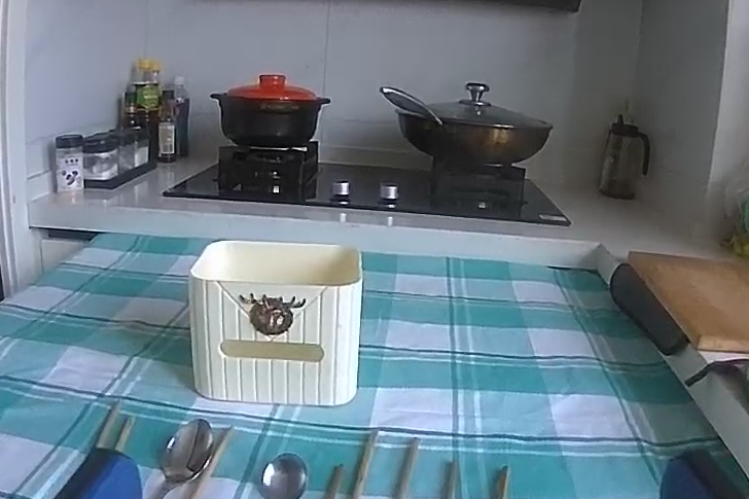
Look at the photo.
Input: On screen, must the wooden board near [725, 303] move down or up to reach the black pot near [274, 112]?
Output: up
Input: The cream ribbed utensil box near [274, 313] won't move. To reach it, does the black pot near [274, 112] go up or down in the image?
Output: down
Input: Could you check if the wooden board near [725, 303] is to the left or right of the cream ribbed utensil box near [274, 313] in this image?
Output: right
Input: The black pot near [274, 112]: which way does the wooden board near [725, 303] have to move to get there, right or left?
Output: left
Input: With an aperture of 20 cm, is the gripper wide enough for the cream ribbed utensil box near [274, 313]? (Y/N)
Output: Y.
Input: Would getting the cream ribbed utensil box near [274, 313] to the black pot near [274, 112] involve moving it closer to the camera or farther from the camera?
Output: farther
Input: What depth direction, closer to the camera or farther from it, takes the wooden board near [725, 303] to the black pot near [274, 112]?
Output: farther
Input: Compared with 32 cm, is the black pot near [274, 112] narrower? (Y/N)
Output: Y.
